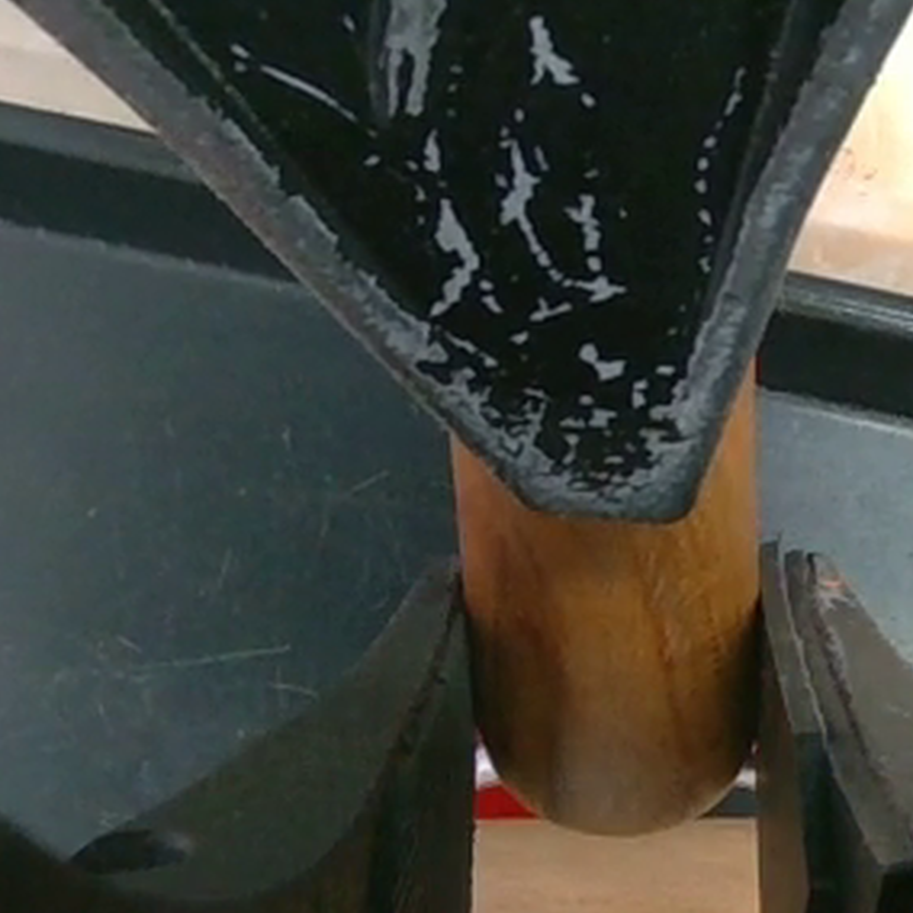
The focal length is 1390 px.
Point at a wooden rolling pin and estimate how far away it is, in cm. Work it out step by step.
Position in the image: (615, 602)
Endpoints: (474, 629), (756, 603)
Size in pixels = √((756 - 474)² + (629 - 603)²) = 283 px
Physical size ≈ 2.5 cm
Distance from the camera = focal length × physical size / size in pixels = 1390 × 2.5 / 283 = 12.3 cm
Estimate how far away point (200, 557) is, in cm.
22.6
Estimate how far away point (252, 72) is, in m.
0.073
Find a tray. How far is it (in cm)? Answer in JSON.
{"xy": [1, 503], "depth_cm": 22.8}
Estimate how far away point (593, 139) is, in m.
0.077
